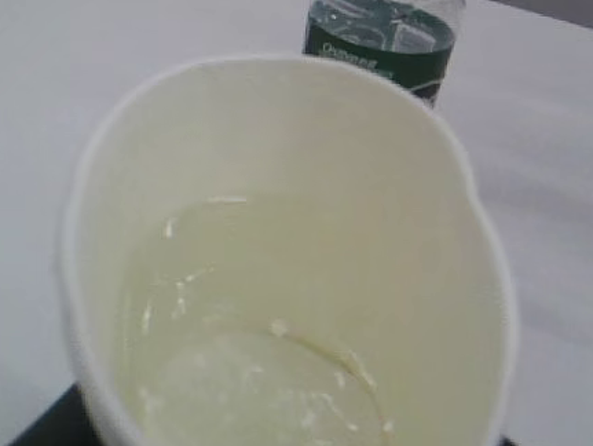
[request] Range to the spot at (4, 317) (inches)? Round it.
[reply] 10 inches
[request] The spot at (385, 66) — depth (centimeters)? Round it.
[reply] 27 centimeters
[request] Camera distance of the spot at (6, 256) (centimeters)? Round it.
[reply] 27 centimeters
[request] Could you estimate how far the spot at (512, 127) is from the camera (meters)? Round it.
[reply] 0.41 meters
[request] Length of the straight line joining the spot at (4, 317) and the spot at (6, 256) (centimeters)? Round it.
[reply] 3 centimeters
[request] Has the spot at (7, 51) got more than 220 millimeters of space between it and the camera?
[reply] Yes
